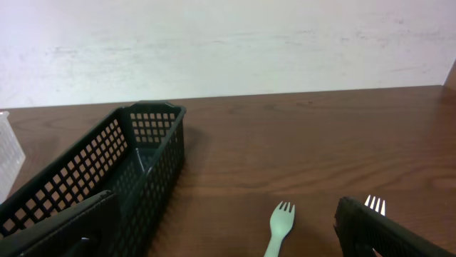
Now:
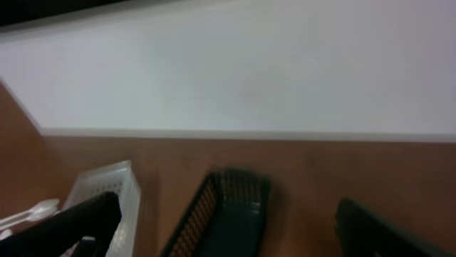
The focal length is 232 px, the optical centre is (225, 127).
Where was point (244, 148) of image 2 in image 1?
hidden
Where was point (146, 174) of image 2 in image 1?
[39, 138]
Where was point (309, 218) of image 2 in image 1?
[229, 149]
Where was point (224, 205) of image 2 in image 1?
[136, 148]
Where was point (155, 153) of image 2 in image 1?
[56, 119]
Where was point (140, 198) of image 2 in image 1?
[26, 158]
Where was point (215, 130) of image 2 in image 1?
[133, 95]
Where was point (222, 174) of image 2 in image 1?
[131, 107]
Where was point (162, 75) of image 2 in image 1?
[65, 24]
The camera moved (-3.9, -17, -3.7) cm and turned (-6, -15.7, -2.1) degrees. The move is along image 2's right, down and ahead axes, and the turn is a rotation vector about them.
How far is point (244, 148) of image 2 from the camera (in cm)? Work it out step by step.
Match in image 1: hidden, so can't triangulate
Depth ≈ 61.8 cm
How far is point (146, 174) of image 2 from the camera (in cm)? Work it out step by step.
Match in image 1: (39, 138)
Lens distortion: small
With the camera's turn undone = (39, 138) rotated by (6, 15.7, 2.1) degrees = (126, 109)
Shift in y = 109 - 174 = -65 px
Pixels from centre = 109 - 127 = -18 px
Depth = (focal length * move down - pixels from centre * move ahead) / shift = (232 * (-17) - (-18) * (-3.7)) / (-65) = (-3944 - 66.6) / (-65) = -4010.6 / (-65) = 61.7 cm
